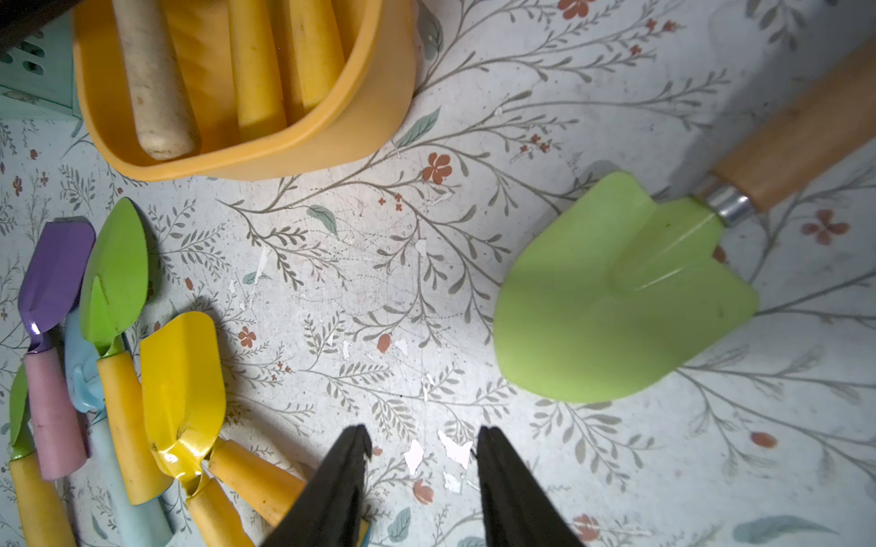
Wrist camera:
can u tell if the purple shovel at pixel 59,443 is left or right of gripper Left.
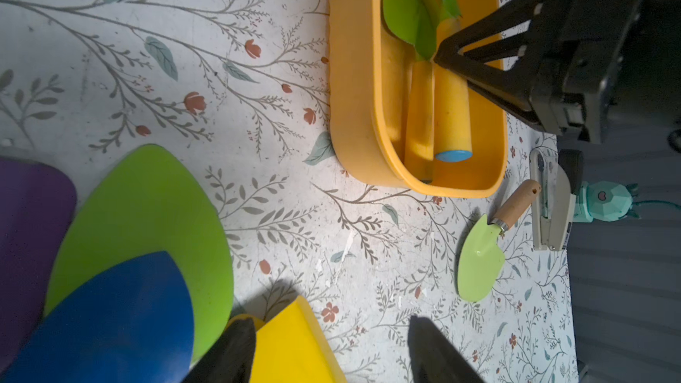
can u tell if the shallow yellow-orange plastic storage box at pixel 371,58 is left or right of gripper Right.
